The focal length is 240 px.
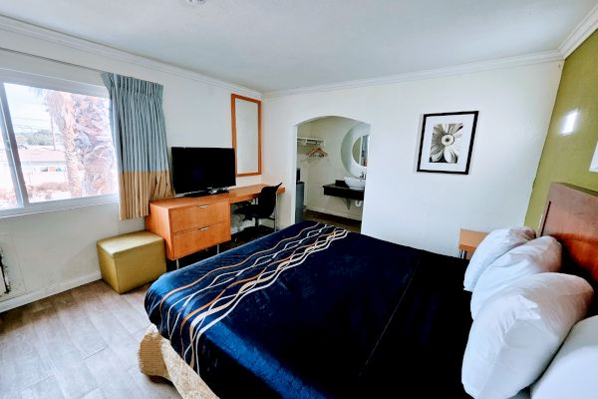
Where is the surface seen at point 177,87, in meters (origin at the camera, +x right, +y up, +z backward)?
(-1.52, 1.40, -2.94)

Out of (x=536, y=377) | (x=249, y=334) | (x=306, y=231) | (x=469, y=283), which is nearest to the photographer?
(x=536, y=377)

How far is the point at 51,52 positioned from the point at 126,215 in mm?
1569

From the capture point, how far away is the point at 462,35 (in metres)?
1.88

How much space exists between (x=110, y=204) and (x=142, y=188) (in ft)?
1.19

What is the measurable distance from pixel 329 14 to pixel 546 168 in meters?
2.30

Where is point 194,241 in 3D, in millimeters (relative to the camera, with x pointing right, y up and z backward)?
(-1228, -499, -2771)

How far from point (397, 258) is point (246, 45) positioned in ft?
7.48

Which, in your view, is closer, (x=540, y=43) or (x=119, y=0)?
(x=119, y=0)

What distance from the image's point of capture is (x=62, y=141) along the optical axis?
2217 mm

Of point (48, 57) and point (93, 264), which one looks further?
point (93, 264)

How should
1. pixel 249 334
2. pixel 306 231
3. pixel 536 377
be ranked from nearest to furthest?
pixel 536 377 < pixel 249 334 < pixel 306 231

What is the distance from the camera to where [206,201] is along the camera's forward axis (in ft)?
9.43

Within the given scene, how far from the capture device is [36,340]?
1.74 metres

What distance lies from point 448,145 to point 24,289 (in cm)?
447

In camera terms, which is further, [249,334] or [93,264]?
[93,264]

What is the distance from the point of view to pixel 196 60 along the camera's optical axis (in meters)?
2.57

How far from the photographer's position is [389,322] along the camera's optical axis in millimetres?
1180

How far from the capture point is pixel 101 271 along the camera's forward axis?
2557 millimetres

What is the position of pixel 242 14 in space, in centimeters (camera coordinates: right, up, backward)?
(-40, 132, -167)

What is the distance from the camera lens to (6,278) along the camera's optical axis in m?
2.03

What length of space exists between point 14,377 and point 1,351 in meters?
0.34

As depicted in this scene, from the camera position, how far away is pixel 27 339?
5.73 feet
